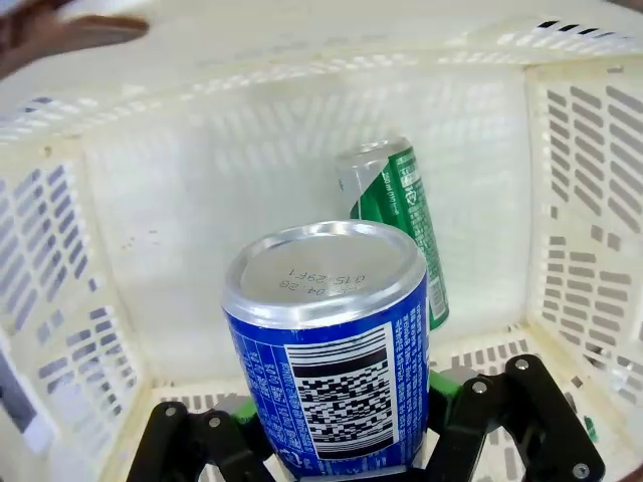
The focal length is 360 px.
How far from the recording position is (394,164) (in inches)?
9.14

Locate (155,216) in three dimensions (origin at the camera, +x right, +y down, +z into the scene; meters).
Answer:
(-0.118, -0.024, 0.248)

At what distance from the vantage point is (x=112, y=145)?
229 millimetres

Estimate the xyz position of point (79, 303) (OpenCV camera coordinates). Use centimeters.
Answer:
(-17.0, 4.0, 22.3)

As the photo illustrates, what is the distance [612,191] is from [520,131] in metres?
0.096

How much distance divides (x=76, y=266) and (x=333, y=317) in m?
0.227

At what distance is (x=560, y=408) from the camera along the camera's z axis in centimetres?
8.4

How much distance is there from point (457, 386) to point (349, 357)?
0.050 meters

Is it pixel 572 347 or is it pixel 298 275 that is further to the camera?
pixel 572 347

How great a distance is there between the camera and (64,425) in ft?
0.580

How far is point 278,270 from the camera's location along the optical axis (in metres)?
0.096

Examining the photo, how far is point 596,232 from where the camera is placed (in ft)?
0.689

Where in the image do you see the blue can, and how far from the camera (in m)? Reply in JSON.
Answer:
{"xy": [327, 351], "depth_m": 0.082}

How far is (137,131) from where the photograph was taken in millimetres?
230

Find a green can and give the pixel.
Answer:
[396, 217]

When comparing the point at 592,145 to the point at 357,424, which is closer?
the point at 357,424

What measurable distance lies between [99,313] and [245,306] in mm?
219

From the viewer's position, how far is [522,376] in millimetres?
100

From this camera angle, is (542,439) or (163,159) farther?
(163,159)
